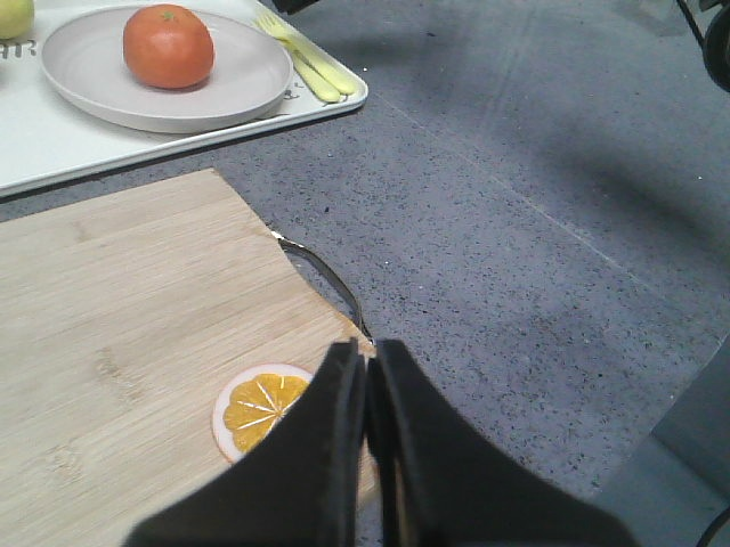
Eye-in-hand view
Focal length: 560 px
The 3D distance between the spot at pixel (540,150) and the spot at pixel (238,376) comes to 14.7 in.
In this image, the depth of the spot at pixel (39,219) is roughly 13.0 in.
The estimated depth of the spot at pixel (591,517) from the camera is 2.4 in.
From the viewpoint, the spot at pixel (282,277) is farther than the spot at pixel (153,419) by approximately 2.9 in.
